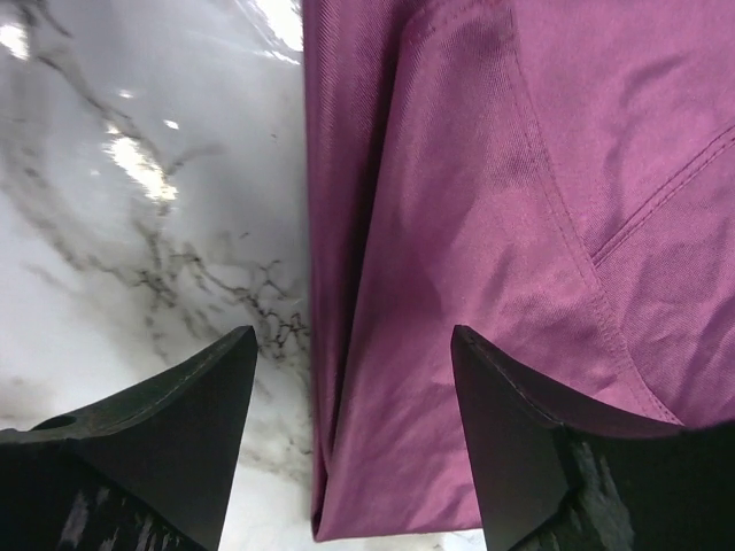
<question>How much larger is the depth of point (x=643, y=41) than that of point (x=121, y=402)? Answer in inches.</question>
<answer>Looks like 2.2 inches.</answer>
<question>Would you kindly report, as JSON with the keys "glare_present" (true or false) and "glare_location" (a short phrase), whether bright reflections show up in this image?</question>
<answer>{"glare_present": true, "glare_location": "upper left"}</answer>
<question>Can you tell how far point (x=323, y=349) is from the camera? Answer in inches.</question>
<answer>Approximately 6.1 inches.</answer>
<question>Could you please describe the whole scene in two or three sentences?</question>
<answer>A folded purple-maroon piece of fabric, which looks like a garment, lies on a shiny white surface with grey marble-like veins. Two dark gripper fingers reach in from the bottom of the view, one over the pale surface and the other over the fabric.</answer>
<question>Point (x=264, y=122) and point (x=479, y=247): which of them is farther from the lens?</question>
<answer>point (x=479, y=247)</answer>
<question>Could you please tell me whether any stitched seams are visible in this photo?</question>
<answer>Yes, stitched seams are visible.</answer>
